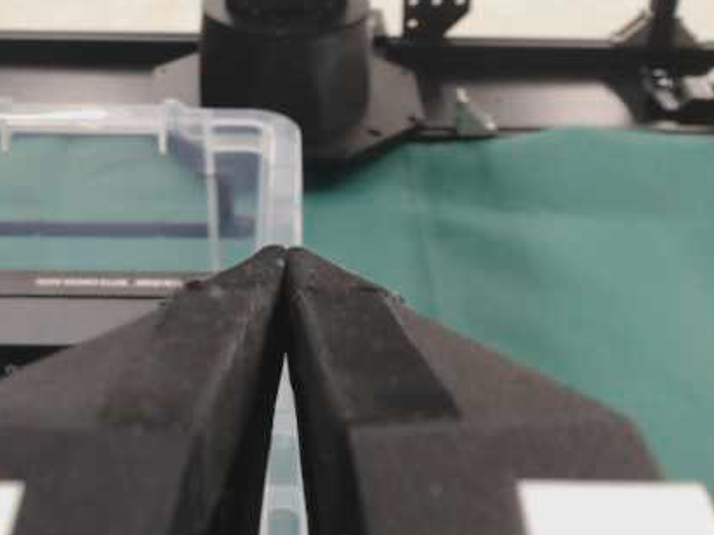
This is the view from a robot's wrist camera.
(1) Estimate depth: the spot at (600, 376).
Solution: 23.5 in.
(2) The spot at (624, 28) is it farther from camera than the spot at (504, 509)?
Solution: Yes.
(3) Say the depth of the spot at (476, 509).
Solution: 3.1 in.
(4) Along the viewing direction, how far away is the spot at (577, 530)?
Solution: 2.9 in.
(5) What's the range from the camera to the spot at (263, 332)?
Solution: 5.2 in.
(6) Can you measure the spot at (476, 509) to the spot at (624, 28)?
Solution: 36.8 in.
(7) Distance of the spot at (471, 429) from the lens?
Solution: 3.5 in.
